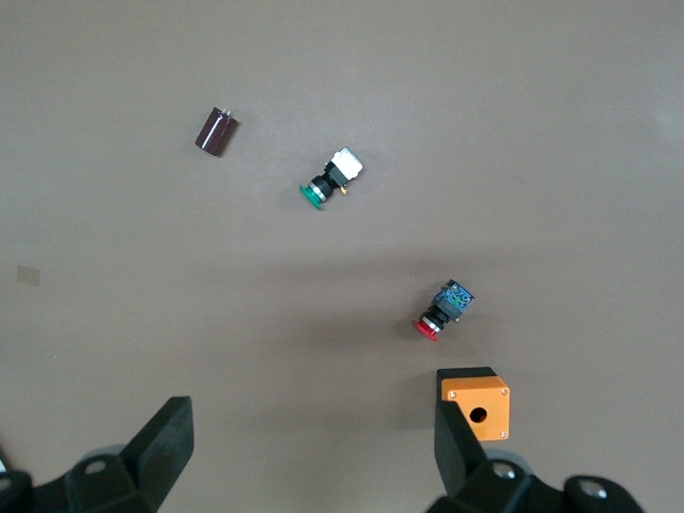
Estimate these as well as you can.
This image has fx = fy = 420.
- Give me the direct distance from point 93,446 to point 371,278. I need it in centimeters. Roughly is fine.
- Estimated: 47 cm.
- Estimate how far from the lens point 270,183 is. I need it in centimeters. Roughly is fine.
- I'd estimate 53 cm.
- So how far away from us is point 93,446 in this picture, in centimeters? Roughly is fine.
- Point 93,446 sits about 59 cm away.
